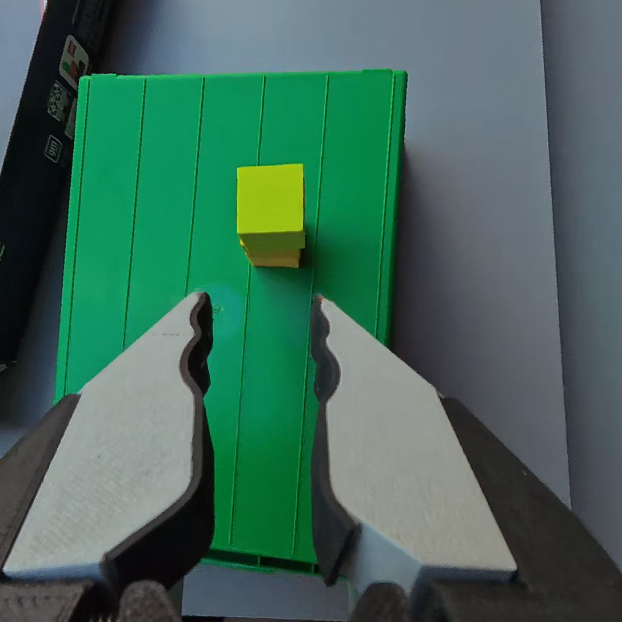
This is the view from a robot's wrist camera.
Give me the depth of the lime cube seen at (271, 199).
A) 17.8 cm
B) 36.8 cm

A

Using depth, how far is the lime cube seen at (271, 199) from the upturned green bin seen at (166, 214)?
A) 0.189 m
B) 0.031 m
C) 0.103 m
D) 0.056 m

C

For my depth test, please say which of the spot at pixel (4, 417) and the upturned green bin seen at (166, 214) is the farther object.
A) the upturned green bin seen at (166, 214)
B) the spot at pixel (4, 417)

B

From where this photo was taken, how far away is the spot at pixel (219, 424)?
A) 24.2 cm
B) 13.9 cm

A

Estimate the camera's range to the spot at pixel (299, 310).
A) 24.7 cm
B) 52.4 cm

A

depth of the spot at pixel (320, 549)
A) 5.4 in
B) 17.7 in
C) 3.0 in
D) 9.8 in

C

